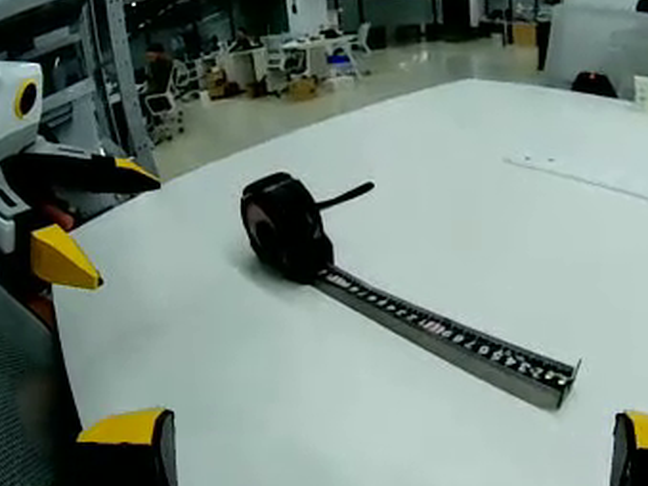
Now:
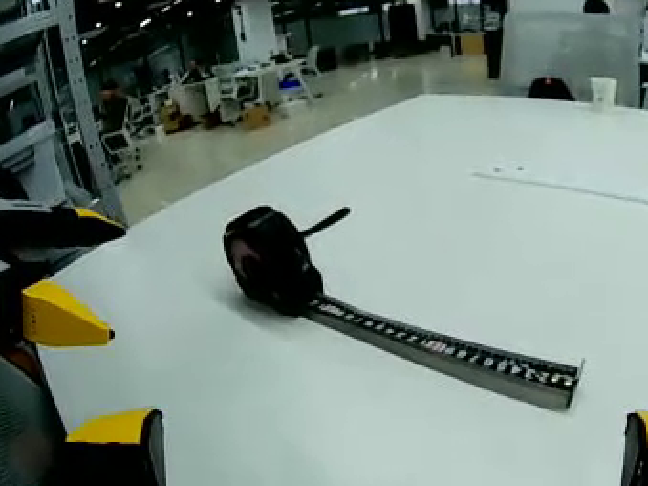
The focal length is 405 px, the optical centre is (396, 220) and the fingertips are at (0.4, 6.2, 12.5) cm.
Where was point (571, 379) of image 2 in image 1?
[565, 378]
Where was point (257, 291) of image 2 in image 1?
[268, 256]
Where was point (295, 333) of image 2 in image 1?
[300, 301]
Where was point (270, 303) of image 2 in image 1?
[280, 268]
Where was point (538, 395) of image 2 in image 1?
[530, 390]
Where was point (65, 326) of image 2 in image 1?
[64, 267]
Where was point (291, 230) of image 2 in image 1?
[306, 199]
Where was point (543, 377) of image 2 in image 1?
[537, 373]
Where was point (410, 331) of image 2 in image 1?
[410, 310]
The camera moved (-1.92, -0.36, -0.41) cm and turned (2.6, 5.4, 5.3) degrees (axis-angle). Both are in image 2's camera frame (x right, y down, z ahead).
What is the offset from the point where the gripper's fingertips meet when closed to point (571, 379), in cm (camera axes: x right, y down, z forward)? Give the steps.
Match in image 1: (565, 378)
Lens distortion: large, but it mostly cancels out here
Corrected for the turn = (565, 378) rotated by (-2.6, -5.4, -5.3) degrees = (539, 379)
Disparity in x = 539 - 571 = -32 px
Pixels from centre = 539 - 396 = 143 px
Depth = (focal length * move right - pixels from centre * move ahead) / disparity = (405 * (-1.92) - 143 * (-0.41)) / (-32) = (-777.6 - (-58.63)) / (-32) = -718.97 / (-32) = 22.5 cm
Right of the camera ~ 11.0 cm
Down from the camera ~ 10.0 cm
Offset = (right, down, depth) - fingertips = (11.0, 10.0, 22.5) - (0.4, 6.2, 12.5) = (10.6, 3.8, 10.0) cm
Between the fingers? no
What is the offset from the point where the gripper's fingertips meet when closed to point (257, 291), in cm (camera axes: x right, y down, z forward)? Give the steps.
Match in image 1: (268, 256)
Lens distortion: too large to triangulate
Depth ~ 34.8 cm
Right of the camera ~ -12.6 cm
Down from the camera ~ 6.4 cm
Offset = (right, down, depth) - fingertips = (-12.6, 6.4, 34.8) - (0.4, 6.2, 12.5) = (-13.0, 0.2, 22.3) cm
Between the fingers? no
